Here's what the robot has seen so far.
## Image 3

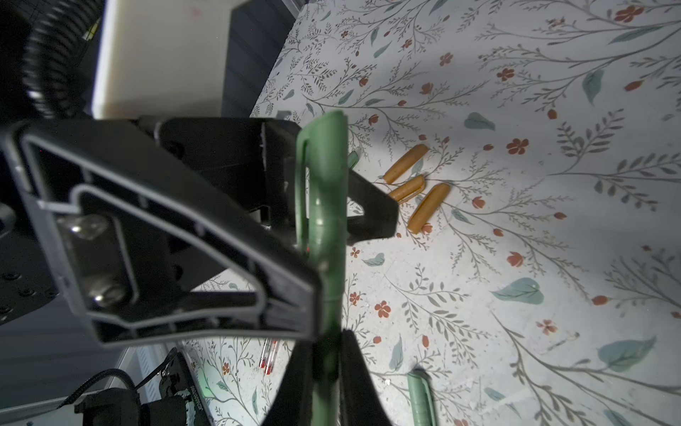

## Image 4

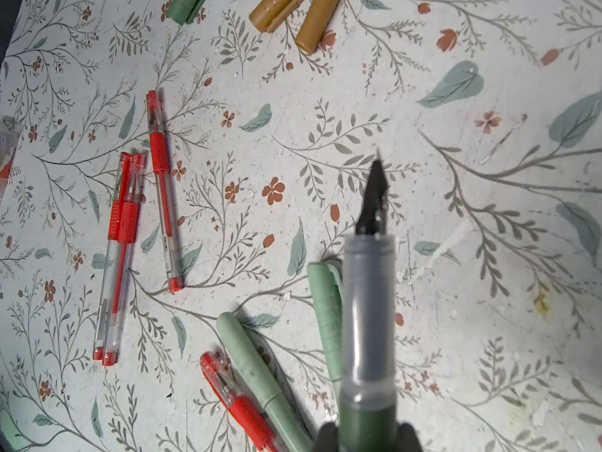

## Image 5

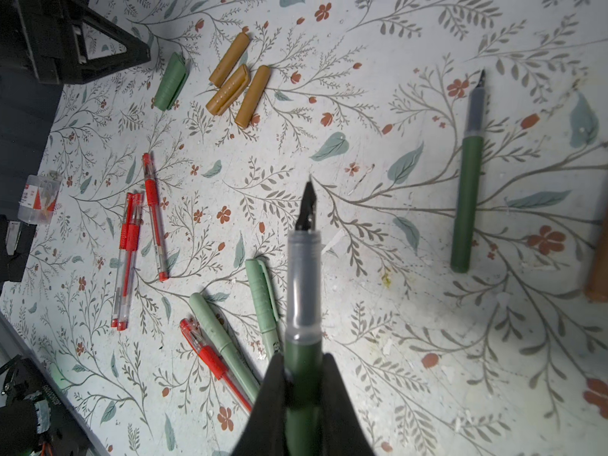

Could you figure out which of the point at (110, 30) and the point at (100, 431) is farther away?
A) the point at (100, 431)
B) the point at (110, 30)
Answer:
A)
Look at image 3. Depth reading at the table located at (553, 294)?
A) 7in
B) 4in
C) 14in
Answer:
A)
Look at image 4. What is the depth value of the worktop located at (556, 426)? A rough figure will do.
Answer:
6in
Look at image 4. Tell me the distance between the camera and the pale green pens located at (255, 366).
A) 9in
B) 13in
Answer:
A)
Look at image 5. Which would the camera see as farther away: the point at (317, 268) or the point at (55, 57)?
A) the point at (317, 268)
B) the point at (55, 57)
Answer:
B)
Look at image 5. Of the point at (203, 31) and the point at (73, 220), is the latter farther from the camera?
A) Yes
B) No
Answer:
A)
